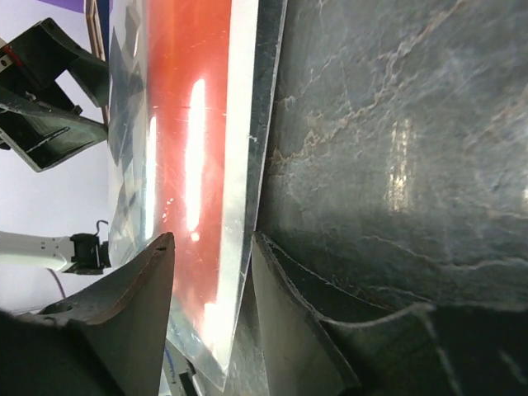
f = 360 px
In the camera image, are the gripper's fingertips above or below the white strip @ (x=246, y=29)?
below
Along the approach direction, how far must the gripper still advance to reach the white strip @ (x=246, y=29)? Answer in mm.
51 mm
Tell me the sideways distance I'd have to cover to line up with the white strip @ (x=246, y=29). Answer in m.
right by 0.012 m
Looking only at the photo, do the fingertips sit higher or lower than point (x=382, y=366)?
higher
